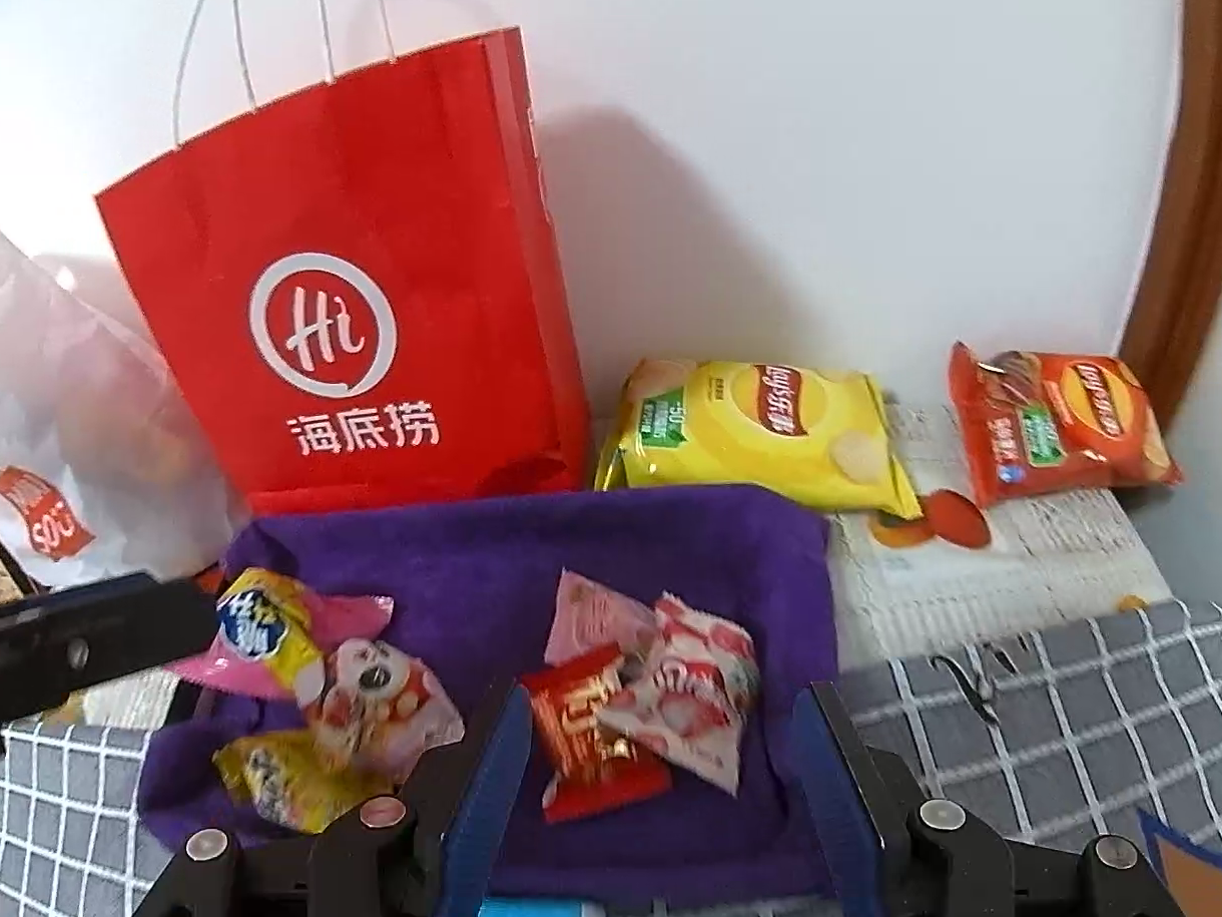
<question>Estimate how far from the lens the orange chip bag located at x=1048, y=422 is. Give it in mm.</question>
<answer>357 mm.</answer>
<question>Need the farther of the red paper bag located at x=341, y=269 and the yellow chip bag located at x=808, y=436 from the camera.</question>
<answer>The yellow chip bag.</answer>
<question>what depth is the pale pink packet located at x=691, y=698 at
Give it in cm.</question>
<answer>25.4 cm.</answer>
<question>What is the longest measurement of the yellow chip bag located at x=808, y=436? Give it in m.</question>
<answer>0.166 m.</answer>
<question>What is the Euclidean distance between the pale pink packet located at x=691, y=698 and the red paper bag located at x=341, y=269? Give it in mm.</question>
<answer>248 mm.</answer>
